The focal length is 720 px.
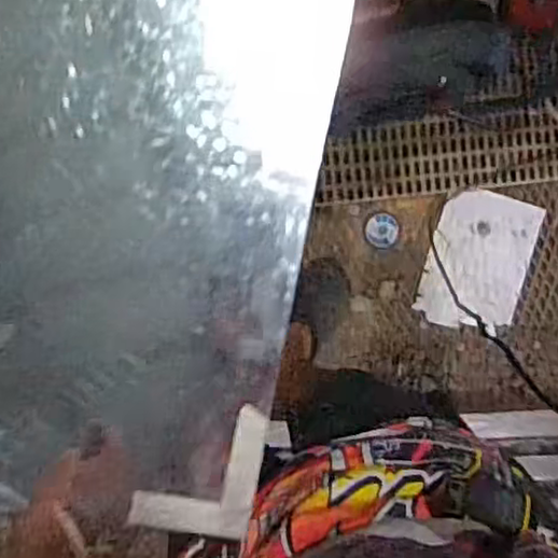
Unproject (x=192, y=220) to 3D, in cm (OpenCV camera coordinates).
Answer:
(-7.1, -4.9, 60.8)

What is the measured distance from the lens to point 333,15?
59.0 centimetres

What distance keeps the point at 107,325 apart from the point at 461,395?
100.5 centimetres

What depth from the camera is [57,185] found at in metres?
0.60

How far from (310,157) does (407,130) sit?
2.850ft

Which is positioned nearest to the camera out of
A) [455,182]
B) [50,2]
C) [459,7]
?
[50,2]

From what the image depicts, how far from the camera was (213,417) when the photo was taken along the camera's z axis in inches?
24.28

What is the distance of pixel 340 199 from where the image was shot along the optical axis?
1.46m

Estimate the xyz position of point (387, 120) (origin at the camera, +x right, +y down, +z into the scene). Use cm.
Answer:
(21.4, -31.5, 140.1)

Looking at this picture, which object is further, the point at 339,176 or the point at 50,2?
the point at 339,176

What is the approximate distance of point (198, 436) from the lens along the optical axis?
61.7 cm

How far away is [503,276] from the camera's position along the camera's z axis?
1470 millimetres

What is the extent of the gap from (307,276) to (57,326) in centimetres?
91.3

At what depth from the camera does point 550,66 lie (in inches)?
51.81

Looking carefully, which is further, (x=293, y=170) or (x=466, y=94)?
(x=466, y=94)

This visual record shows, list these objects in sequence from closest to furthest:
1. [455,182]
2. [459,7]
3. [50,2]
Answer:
[50,2] → [459,7] → [455,182]

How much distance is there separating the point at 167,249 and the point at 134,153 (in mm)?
84

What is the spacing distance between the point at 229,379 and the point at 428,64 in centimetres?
93.9

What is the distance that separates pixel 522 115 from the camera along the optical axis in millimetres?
1367

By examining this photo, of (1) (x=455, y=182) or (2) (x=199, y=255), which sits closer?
(2) (x=199, y=255)

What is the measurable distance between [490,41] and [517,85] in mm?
102

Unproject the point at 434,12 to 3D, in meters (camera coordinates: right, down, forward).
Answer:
(0.292, -0.503, 1.304)

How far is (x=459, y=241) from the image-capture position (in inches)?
57.65
